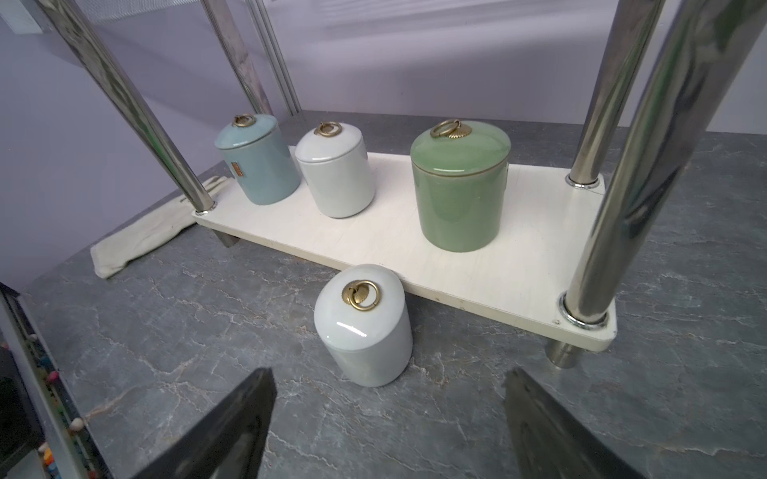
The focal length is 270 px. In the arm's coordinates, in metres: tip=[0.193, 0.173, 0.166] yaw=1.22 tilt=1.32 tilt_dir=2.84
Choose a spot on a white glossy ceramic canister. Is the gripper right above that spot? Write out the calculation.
White glossy ceramic canister: pixel (360, 310)
Going straight down, the gripper lands at: (426, 478)
Offset right in the image ~ -0.032 m
Offset up in the image ~ 0.077 m
Image right, in the arm's axes = (cos(yaw), sin(yaw)) = (cos(1.22), sin(1.22)) = (0.344, 0.939)
Image up, in the arm's axes = (-sin(yaw), cos(yaw)) = (-0.939, 0.344)
Move = offset right * image right + offset up * image up = -0.032 * (0.344, 0.939) + 0.077 * (-0.939, 0.344) = (-0.083, -0.004) m
Target = tip + move = (0.193, 0.173) + (-0.083, -0.004) = (0.110, 0.169) m
Distance to move = sqrt((-0.083)**2 + (-0.004)**2) = 0.083 m
Lined up (within 0.02 m)? 0.083 >= 0.02, so no
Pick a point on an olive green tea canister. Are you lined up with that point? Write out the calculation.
Olive green tea canister: pixel (459, 153)
Going straight down, the gripper lands at: (426, 478)
Offset right in the image ~ 0.055 m
Offset up in the image ~ 0.152 m
Image right, in the arm's axes = (cos(yaw), sin(yaw)) = (cos(1.22), sin(1.22)) = (0.344, 0.939)
Image up, in the arm's axes = (-sin(yaw), cos(yaw)) = (-0.939, 0.344)
Move = offset right * image right + offset up * image up = 0.055 * (0.344, 0.939) + 0.152 * (-0.939, 0.344) = (-0.124, 0.104) m
Target = tip + move = (0.193, 0.173) + (-0.124, 0.104) = (0.069, 0.277) m
Distance to move = sqrt((-0.124)**2 + 0.104**2) = 0.162 m
Lined up (within 0.02 m)? 0.162 >= 0.02, so no
